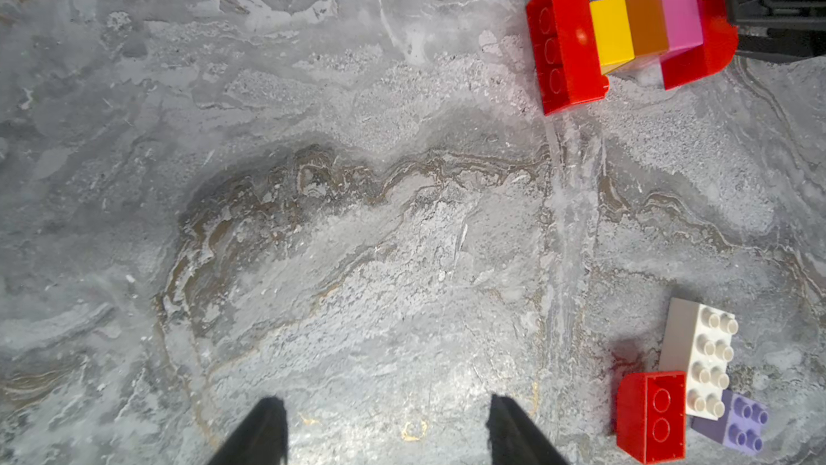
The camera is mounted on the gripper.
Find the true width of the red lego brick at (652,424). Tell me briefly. To grasp the red lego brick at (652,424), the gripper must open about 3.9 cm.
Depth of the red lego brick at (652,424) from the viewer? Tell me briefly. The red lego brick at (652,424) lies at roughly 22.1 cm from the camera.
